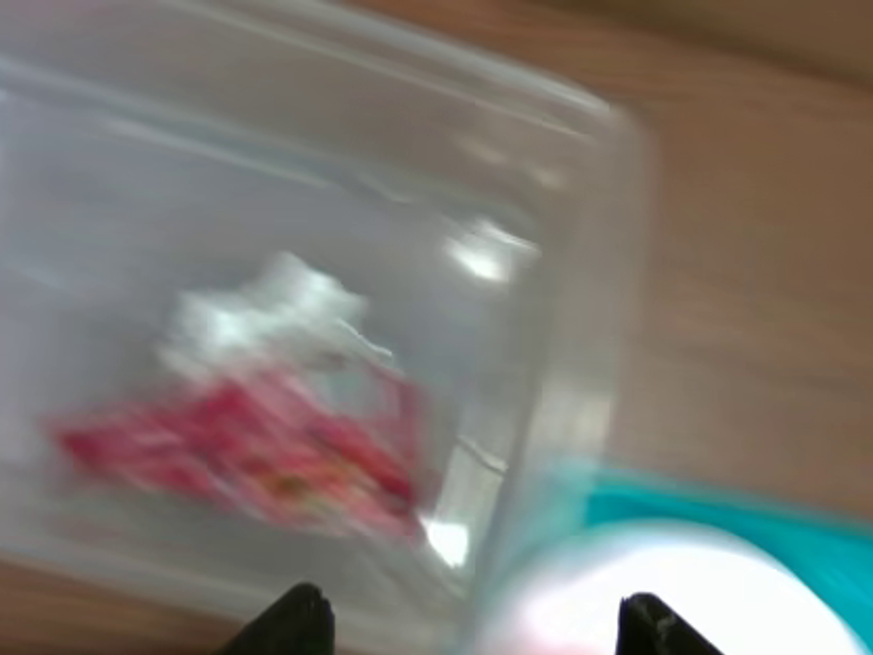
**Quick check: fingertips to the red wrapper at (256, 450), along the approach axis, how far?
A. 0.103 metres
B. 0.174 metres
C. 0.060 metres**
B.

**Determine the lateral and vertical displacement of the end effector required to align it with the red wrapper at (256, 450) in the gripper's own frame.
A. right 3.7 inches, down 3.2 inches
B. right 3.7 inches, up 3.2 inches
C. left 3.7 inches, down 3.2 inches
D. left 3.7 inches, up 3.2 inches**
C.

